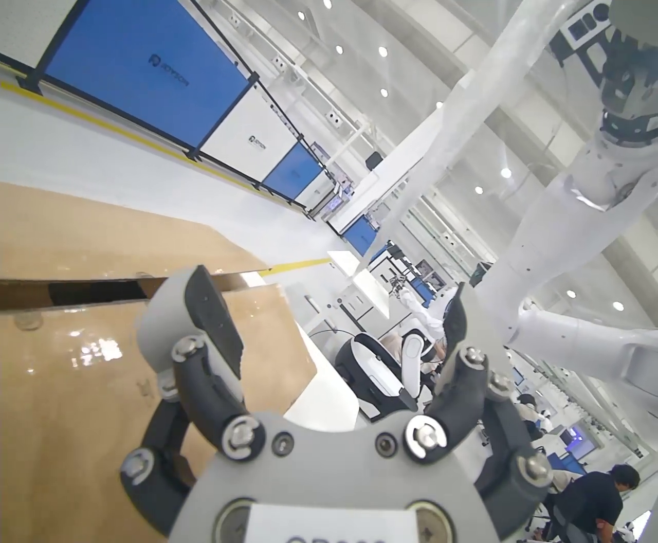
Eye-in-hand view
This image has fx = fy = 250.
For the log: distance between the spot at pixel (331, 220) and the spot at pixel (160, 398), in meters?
Roughly 5.993m in a straight line.
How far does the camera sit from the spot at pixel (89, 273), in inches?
It's about 5.0in away.
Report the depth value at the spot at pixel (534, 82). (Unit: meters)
It's roughly 3.970m from the lens.
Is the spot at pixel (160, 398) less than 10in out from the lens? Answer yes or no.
Yes
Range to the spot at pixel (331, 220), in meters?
Somewhere near 5.979m.
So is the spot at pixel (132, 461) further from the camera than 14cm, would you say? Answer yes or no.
No
